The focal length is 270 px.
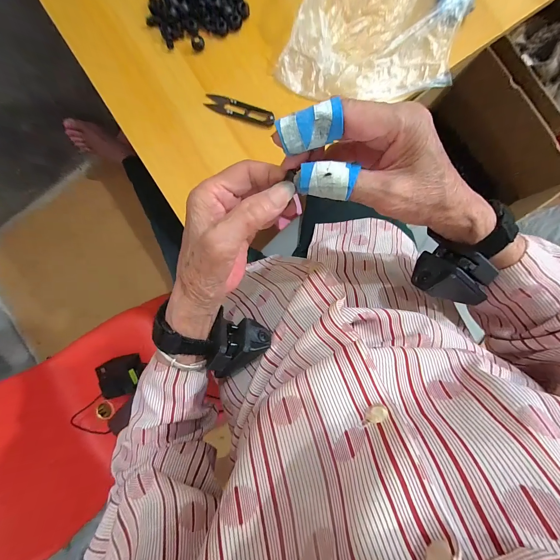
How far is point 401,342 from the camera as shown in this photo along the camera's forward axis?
0.228 m

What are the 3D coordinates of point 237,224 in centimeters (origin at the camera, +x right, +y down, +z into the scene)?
(-2.8, -3.7, 17.8)

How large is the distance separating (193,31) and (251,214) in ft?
1.209

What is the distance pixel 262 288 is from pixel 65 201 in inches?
37.09

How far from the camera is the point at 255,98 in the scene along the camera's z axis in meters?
0.376

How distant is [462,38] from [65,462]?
3.267 feet

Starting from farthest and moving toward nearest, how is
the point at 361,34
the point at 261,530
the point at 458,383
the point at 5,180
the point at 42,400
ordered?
the point at 5,180
the point at 42,400
the point at 361,34
the point at 458,383
the point at 261,530

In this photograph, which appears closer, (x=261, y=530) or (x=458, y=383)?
(x=261, y=530)

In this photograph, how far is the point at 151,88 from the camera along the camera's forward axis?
384mm

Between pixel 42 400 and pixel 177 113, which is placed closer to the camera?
pixel 177 113

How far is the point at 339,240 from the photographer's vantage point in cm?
36.4

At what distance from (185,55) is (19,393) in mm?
655

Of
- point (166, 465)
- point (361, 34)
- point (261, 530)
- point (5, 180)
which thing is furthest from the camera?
point (5, 180)

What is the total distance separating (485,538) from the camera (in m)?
0.116

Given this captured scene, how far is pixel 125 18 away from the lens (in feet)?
1.260

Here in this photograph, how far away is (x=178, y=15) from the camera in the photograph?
0.363 metres

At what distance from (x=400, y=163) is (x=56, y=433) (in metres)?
0.752

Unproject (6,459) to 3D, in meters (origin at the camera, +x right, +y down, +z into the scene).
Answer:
(-0.480, 0.315, 0.479)

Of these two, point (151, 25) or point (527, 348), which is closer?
point (527, 348)

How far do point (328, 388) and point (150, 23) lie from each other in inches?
20.51

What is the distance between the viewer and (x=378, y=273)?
0.966 ft

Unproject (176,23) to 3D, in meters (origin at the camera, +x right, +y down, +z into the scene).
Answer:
(-0.143, -0.352, 0.375)

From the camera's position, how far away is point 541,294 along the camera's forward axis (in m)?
0.224
